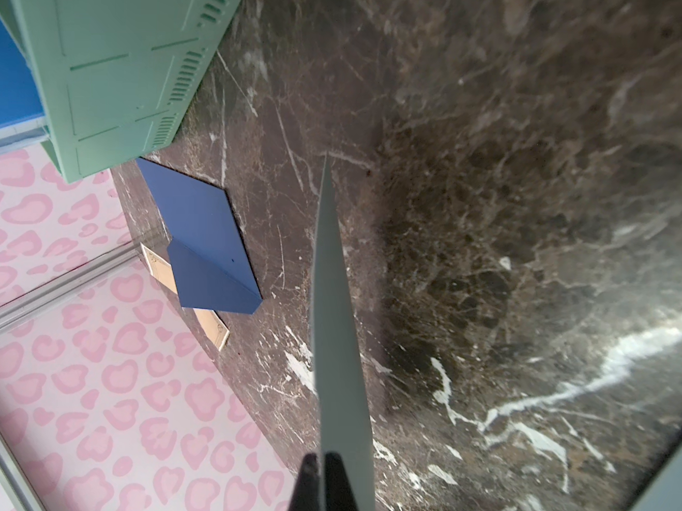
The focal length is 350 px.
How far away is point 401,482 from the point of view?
12.12 inches

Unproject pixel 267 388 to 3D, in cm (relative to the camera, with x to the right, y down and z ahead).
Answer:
(-11.2, 18.6, 50.2)

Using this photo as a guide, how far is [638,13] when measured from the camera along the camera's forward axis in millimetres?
84

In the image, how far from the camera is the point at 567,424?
5.87 inches

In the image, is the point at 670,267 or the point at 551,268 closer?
the point at 670,267

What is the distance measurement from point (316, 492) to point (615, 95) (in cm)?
11.4

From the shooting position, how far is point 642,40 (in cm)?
8.6

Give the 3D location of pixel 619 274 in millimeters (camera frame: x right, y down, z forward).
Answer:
(83, 6, 110)

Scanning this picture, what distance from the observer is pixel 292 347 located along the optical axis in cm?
34.5

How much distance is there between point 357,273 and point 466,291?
68 millimetres

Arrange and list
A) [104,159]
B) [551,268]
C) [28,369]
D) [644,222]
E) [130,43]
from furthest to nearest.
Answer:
[28,369] → [104,159] → [130,43] → [551,268] → [644,222]

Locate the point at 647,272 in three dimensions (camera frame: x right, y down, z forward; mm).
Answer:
(87, 5, 105)

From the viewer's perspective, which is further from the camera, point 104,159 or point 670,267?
point 104,159

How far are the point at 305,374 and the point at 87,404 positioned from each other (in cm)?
62.3

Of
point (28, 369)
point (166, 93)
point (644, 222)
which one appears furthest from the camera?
point (28, 369)

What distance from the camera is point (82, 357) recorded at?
2.332 feet

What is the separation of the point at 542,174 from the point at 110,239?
0.863 meters

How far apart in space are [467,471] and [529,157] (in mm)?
193

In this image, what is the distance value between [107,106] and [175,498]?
0.767 m

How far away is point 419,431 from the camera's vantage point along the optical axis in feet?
0.795

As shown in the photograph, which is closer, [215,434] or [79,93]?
[79,93]

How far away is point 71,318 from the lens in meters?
0.732

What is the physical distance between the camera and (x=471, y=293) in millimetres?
152
